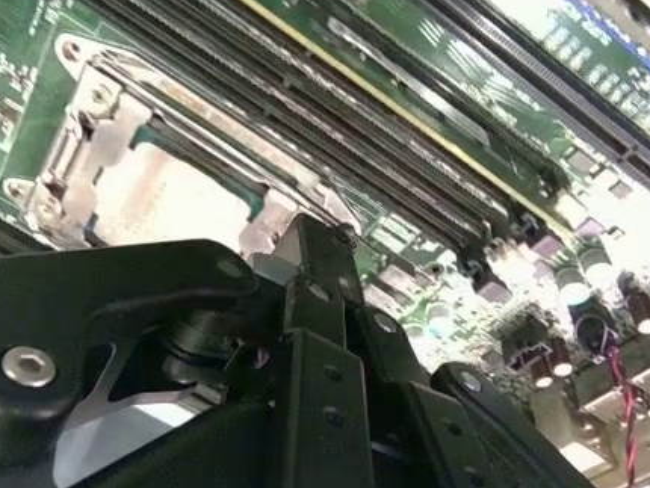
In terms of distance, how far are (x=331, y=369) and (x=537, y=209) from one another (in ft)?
0.292

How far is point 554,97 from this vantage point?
15.3cm

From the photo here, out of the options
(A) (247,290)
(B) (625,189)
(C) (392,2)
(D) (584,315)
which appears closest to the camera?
(A) (247,290)

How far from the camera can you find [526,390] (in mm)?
225

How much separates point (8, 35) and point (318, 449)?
0.152m

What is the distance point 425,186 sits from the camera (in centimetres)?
17.6

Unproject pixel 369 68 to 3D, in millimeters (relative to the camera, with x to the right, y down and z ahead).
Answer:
(11, -45, 159)

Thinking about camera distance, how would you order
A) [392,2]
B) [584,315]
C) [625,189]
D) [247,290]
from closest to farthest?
[247,290] → [392,2] → [625,189] → [584,315]

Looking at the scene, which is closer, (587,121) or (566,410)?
(587,121)

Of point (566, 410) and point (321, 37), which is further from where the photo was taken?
point (566, 410)

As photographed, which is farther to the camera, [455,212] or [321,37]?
[455,212]

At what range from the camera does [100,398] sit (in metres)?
0.095

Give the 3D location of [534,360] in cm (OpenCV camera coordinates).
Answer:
(6.9, 3.9, 20.2)

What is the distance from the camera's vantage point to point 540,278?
7.71 inches

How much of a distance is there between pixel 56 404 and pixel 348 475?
0.121ft

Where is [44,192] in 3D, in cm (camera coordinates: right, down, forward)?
(-9.1, -1.7, 18.8)

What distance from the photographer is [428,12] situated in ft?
0.472

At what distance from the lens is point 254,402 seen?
0.089 meters

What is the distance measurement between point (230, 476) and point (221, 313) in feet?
0.130

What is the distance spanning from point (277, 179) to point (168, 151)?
3.3 centimetres

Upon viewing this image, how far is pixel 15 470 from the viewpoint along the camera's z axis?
6.8 centimetres

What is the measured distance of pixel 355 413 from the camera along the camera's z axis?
0.285 ft

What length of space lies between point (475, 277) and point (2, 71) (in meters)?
0.152
